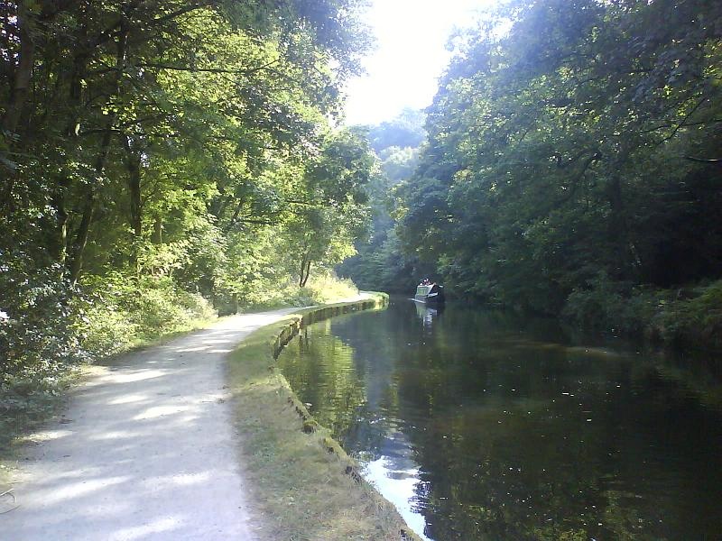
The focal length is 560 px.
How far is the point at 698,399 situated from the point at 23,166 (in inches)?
440

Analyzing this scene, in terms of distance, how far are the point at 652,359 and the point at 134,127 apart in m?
13.4

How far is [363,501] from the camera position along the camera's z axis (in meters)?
4.36

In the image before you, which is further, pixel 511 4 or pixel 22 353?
pixel 511 4

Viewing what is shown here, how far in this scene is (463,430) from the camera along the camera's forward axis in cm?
808

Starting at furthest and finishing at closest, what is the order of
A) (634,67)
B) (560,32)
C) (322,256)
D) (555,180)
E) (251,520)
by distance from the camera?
(322,256) > (555,180) > (560,32) > (634,67) > (251,520)

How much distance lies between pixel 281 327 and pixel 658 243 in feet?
46.2

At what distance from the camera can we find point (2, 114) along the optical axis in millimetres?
7297

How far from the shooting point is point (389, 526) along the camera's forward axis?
12.9 feet

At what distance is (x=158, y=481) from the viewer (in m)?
4.62

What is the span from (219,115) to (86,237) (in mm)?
3454

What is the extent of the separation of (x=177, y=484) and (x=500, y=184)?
57.5 feet

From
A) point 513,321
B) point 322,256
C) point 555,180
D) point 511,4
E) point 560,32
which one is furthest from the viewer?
point 322,256

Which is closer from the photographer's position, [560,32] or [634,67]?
[634,67]

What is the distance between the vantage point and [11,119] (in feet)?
21.4

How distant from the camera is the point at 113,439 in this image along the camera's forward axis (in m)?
5.80

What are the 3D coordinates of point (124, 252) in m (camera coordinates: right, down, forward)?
(-5.73, -0.43, 13.49)

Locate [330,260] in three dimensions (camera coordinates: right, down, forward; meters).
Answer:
(-2.11, -0.72, 38.91)

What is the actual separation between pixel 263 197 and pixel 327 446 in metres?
13.6

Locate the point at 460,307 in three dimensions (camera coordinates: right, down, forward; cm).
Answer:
(734, 269, 4103)

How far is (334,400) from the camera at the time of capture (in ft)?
32.8

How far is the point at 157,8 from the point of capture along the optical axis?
838 centimetres

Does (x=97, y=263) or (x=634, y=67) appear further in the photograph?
(x=97, y=263)
